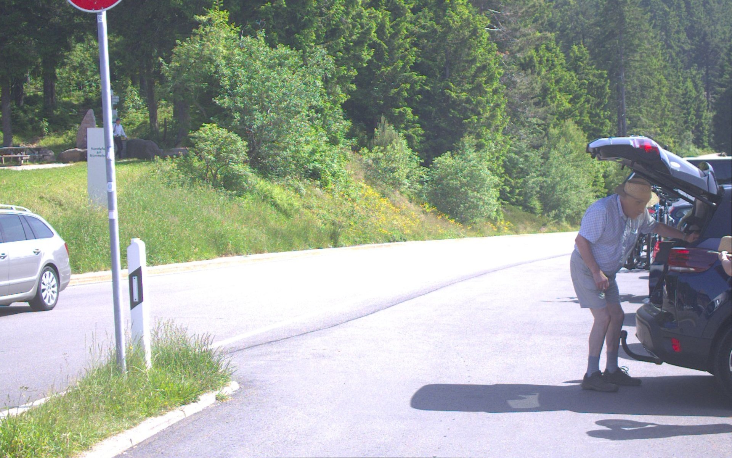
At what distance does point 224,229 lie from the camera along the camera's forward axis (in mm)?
41073

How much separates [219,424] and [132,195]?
29926 millimetres

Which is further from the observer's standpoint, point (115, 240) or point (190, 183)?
point (190, 183)

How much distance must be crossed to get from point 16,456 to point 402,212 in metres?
55.0

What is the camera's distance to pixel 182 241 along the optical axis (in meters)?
37.2

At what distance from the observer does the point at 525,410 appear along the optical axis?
9.40m

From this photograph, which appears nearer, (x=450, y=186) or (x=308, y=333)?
(x=308, y=333)

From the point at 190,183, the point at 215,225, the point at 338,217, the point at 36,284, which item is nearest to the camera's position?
the point at 36,284

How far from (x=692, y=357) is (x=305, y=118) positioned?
138ft

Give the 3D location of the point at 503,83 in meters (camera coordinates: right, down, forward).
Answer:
(8.55, -8.58, 79.98)

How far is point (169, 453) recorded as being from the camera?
25.5 feet

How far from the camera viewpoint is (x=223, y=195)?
44.5 metres

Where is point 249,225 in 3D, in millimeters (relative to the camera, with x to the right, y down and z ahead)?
(-3769, 27, 42975)

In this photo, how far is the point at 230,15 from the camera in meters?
54.5

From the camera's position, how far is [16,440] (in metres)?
6.79

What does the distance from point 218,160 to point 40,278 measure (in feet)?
95.2

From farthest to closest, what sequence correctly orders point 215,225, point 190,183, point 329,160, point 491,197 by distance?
point 491,197
point 329,160
point 190,183
point 215,225

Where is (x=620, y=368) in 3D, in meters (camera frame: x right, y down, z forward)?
(2.04, 1.14, 10.40)

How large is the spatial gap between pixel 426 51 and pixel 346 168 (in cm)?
2144

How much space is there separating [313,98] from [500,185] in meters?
24.2

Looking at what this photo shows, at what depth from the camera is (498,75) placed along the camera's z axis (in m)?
79.8

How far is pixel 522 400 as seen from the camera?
388 inches

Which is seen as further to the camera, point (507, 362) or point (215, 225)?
point (215, 225)
